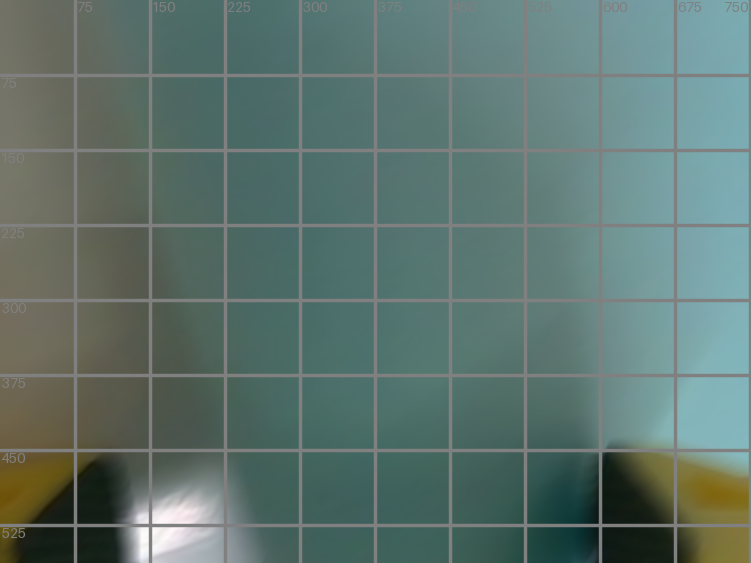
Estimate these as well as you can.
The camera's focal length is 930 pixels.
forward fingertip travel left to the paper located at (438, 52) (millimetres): 21
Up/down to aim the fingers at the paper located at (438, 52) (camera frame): up
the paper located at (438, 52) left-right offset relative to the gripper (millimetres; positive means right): 9
